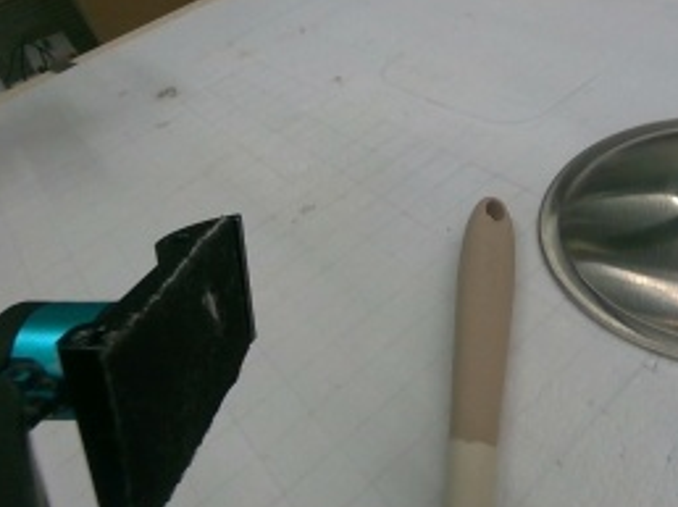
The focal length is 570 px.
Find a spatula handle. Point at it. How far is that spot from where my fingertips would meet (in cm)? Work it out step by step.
Where the fingertips would meet: pixel (467, 255), depth ≈ 11.2 cm
Spatula handle: pixel (479, 342), depth ≈ 20.6 cm
Ahead = object depth - fingertip depth = 20.6 - 11.2 = 9.4 cm
Right of the fingertips ≈ 1.2 cm
Down from the fingertips ≈ 3.7 cm
Distance = sqrt(ahead^2 + right^2 + down^2) = sqrt(9.4^2 + 1.2^2 + 3.7^2) = 10.2 cm
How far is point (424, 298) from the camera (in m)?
0.24
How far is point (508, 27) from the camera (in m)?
0.42
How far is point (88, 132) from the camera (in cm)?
44.7
